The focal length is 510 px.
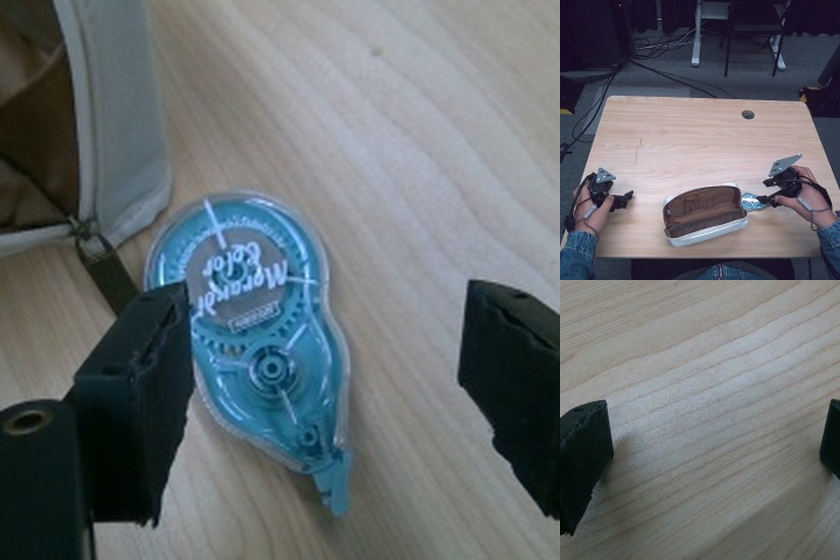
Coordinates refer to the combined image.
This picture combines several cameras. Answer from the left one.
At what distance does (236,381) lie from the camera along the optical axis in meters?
0.138

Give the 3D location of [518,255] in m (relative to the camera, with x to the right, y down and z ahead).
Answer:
(0.073, -0.007, 0.154)

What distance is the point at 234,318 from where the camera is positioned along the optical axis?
138 millimetres

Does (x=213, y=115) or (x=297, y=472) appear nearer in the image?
(x=297, y=472)

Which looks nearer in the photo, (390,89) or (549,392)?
(549,392)

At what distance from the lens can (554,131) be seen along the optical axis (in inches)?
6.46

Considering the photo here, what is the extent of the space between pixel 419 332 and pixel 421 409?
2.2 centimetres

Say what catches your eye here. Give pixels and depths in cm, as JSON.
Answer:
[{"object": "teal plastic correction-tape dispenser", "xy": [257, 339], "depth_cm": 13.8}]

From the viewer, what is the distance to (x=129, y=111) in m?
0.116

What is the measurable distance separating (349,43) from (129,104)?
0.093 m

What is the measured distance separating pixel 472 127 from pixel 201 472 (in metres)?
0.136

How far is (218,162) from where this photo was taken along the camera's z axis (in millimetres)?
165

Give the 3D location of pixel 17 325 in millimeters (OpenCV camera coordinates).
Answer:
(-79, 14, 153)

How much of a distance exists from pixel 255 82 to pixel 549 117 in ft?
0.322

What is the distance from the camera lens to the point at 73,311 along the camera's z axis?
6.04 inches

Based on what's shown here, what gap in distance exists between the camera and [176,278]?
14.2 centimetres

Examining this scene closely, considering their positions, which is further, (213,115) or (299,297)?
(213,115)

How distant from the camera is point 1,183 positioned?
11.6cm
